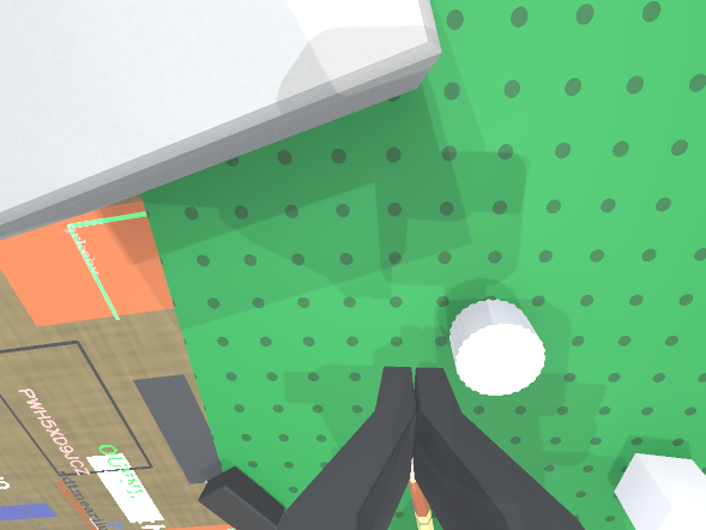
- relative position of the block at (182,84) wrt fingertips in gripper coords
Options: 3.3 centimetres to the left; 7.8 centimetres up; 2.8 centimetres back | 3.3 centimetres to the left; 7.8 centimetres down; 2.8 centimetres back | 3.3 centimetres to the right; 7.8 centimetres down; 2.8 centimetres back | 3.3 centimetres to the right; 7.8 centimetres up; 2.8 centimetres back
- 3.3 centimetres to the left; 7.8 centimetres up; 2.8 centimetres back
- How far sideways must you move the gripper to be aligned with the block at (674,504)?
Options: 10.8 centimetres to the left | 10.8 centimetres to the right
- 10.8 centimetres to the right
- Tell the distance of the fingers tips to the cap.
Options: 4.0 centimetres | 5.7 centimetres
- 4.0 centimetres
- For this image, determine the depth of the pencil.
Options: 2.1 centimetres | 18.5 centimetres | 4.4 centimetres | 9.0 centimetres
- 18.5 centimetres
